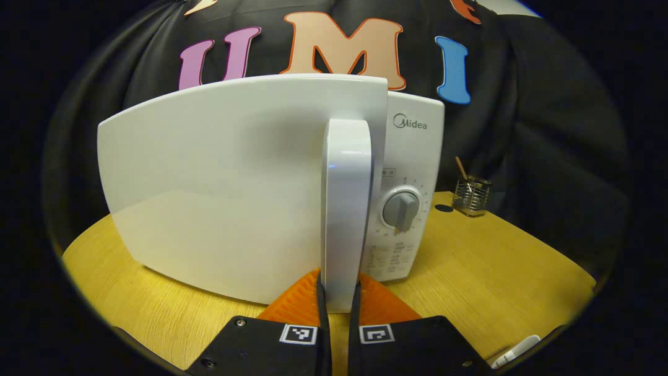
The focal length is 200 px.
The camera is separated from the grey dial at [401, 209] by 16.5 cm.
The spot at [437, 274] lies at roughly 23.4 cm from the camera.
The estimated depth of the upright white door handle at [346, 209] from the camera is 7.8 cm.
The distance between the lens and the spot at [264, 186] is 11.1 cm.
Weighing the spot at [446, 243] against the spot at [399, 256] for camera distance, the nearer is the spot at [399, 256].
